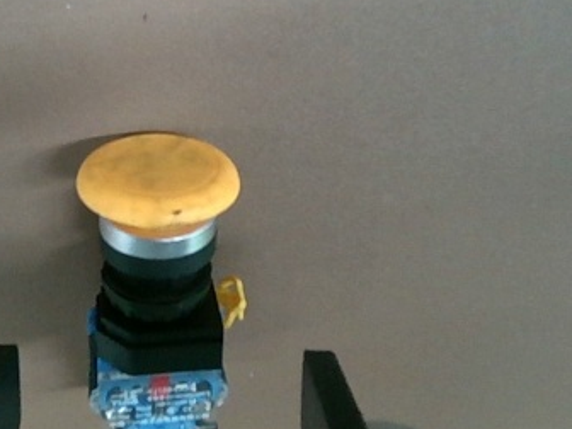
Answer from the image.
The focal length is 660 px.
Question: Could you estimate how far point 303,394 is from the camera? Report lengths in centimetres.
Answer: 15.9 centimetres

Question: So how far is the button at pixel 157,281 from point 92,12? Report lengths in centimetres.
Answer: 6.6 centimetres

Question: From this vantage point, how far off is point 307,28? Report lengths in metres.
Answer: 0.165 metres

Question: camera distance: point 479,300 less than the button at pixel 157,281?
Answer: nope

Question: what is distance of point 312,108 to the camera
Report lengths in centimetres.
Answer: 17.6 centimetres

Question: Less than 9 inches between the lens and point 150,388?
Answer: yep

